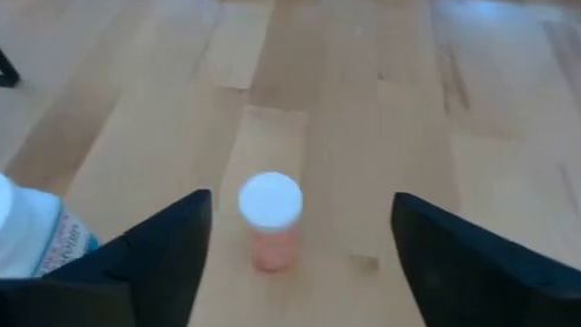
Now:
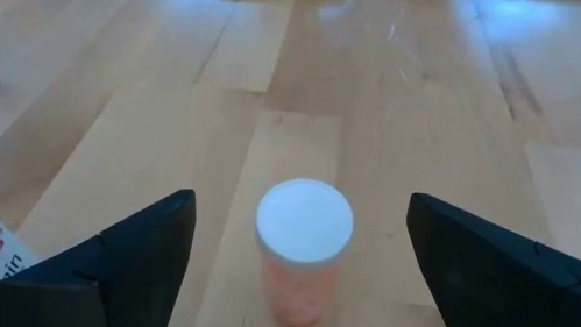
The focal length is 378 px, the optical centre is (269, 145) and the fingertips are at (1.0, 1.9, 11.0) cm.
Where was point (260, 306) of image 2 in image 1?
[243, 256]
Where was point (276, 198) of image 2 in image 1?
[253, 185]
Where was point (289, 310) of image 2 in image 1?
[264, 259]
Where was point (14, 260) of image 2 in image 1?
[74, 228]
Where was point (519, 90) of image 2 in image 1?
[455, 87]
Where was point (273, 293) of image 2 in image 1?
[252, 248]
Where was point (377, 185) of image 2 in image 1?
[333, 169]
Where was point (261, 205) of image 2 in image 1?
[242, 192]
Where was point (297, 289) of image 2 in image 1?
[269, 245]
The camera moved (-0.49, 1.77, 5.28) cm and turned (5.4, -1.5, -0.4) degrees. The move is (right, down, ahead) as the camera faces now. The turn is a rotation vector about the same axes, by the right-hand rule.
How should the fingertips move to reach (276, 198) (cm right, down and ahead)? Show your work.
Match in image 1: (253, 185)
Lens distortion: small
With the camera's turn undone = (253, 185) rotated by (-5.4, 1.5, 0.4) degrees = (262, 221)
Shift in y = 221 - 198 = 23 px
Pixels from centre = 221 - 145 = 76 px
Depth = (focal length * move down - pixels from centre * move ahead) / shift = (378 * 1.77 - 76 * 5.28) / 23 = (669.06 - 401.28) / 23 = 267.78 / 23 = 11.6 cm
Right of the camera = (x - centre x) * depth / focal length = (276 - 269) * 11.6 / 378 = 0.2 cm
Down from the camera = (y - centre y) * depth / focal length = (198 - 145) * 11.6 / 378 = 1.6 cm
From the fingertips = (right, down, depth) - fingertips = (0.2, 1.6, 11.6) - (1.0, 1.9, 11.0) = (-0.8, -0.3, 0.6) cm
Between the fingers? maybe
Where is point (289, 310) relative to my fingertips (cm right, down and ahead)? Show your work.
Match in image 1: (264, 259)
Lens distortion: small
With the camera's turn undone = (264, 259) rotated by (-5.4, 1.5, 0.4) degrees = (273, 299)
Shift in x = 273 - 289 = -16 px
Pixels from centre = 273 - 269 = 4 px
Depth = (focal length * move right - pixels from centre * move ahead) / shift = (378 * (-0.49) - 4 * 5.28) / (-16) = (-185.22 - 21.12) / (-16) = -206.34 / (-16) = 12.9 cm
Right of the camera = (x - centre x) * depth / focal length = (289 - 269) * 12.9 / 378 = 0.7 cm
Down from the camera = (y - centre y) * depth / focal length = (310 - 145) * 12.9 / 378 = 5.6 cm
From the fingertips = (right, down, depth) - fingertips = (0.7, 5.6, 12.9) - (1.0, 1.9, 11.0) = (-0.3, 3.7, 1.9) cm
Between the fingers? no
